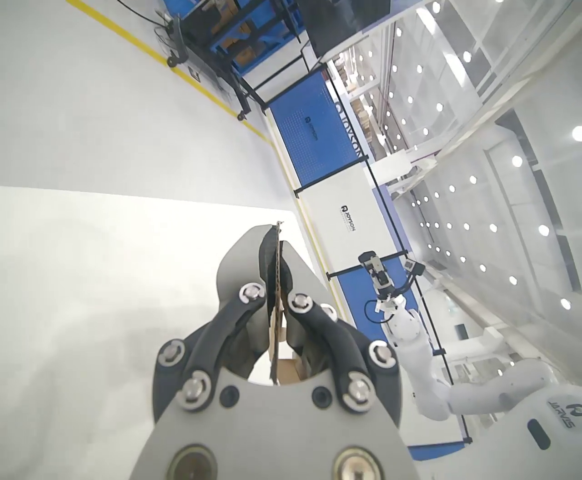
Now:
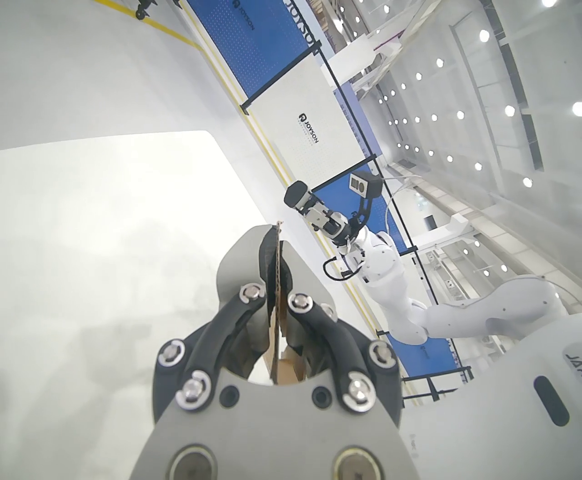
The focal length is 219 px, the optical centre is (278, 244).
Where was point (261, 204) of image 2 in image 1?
hidden
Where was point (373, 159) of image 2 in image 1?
[404, 254]
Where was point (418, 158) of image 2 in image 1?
[450, 262]
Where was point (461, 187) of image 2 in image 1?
[495, 297]
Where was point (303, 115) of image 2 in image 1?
[345, 207]
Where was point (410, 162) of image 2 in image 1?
[441, 265]
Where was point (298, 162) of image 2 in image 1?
[335, 244]
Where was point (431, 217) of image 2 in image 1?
[462, 326]
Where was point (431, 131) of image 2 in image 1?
[463, 238]
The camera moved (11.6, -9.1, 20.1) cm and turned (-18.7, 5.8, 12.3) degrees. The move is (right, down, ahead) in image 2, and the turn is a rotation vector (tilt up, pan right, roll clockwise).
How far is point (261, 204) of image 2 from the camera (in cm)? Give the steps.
In image 1: hidden, so can't triangulate
Depth ≈ 220.3 cm
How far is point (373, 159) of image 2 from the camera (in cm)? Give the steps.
In image 1: (404, 254)
Lens distortion: small
Corrected for the turn = (404, 254) rotated by (18.7, -5.8, -12.3) degrees = (374, 157)
Disparity in y = 157 - 159 = -2 px, too small to triangulate
Depth ≈ 272.1 cm
